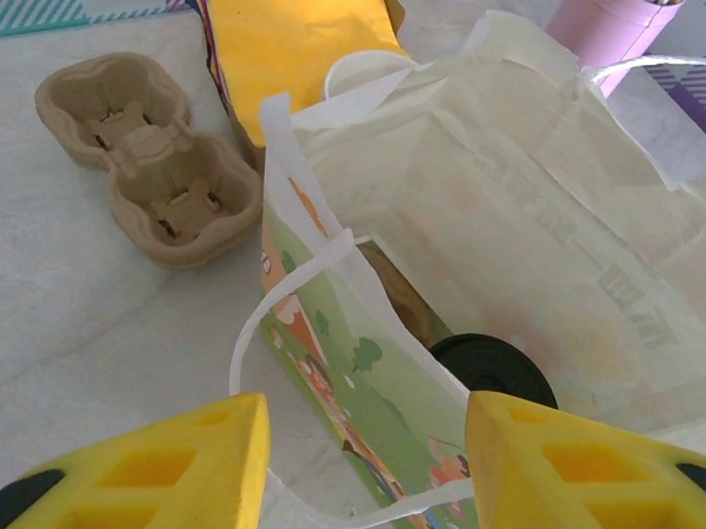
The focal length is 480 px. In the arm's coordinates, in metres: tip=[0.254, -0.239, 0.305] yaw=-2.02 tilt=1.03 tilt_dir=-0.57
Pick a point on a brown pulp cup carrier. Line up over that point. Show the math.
Brown pulp cup carrier: at (151, 162)
Where the gripper would land: (285, 505)
Error right in the image ≈ -0.127 m
Error up in the image ≈ 0.234 m
Image right, in the arm's axes = (cos(yaw), sin(yaw)) = (cos(-2.02), sin(-2.02)) = (-0.434, -0.901)
Image up, in the arm's axes = (-sin(yaw), cos(yaw)) = (0.901, -0.434)
Move = error right × image right + error up × image up = -0.127 × (-0.434, -0.901) + 0.234 × (0.901, -0.434) = (0.266, 0.013) m
New position = tip + move = (0.254, -0.239) + (0.266, 0.013) = (0.520, -0.226) m
Length of the move = √(0.266² + 0.013²) = 0.266 m
Lined up to begin with (within 0.02 m)? 0.266 ≥ 0.02, so no
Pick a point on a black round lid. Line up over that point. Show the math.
Black round lid: at (493, 364)
Where the gripper would land: (285, 505)
Error right in the image ≈ 0.106 m
Error up in the image ≈ 0.066 m
Image right, in the arm's axes = (cos(yaw), sin(yaw)) = (cos(-2.02), sin(-2.02)) = (-0.434, -0.901)
Image up, in the arm's axes = (-sin(yaw), cos(yaw)) = (0.901, -0.434)
Move = error right × image right + error up × image up = 0.106 × (-0.434, -0.901) + 0.066 × (0.901, -0.434) = (0.013, -0.124) m
New position = tip + move = (0.254, -0.239) + (0.013, -0.124) = (0.267, -0.363) m
Length of the move = √(0.013² + (-0.124)²) = 0.125 m
Lined up to begin with (within 0.02 m)? 0.125 ≥ 0.02, so no
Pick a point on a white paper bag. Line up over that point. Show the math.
White paper bag: at (505, 186)
Where the gripper would land: (285, 505)
Error right in the image ≈ 0.099 m
Error up in the image ≈ 0.147 m
Image right, in the arm's axes = (cos(yaw), sin(yaw)) = (cos(-2.02), sin(-2.02)) = (-0.434, -0.901)
Image up, in the arm's axes = (-sin(yaw), cos(yaw)) = (0.901, -0.434)
Move = error right × image right + error up × image up = 0.099 × (-0.434, -0.901) + 0.147 × (0.901, -0.434) = (0.089, -0.153) m
New position = tip + move = (0.254, -0.239) + (0.089, -0.153) = (0.343, -0.392) m
Length of the move = √(0.089² + (-0.153)²) = 0.177 m
Lined up to begin with (within 0.02 m)? 0.177 ≥ 0.02, so no
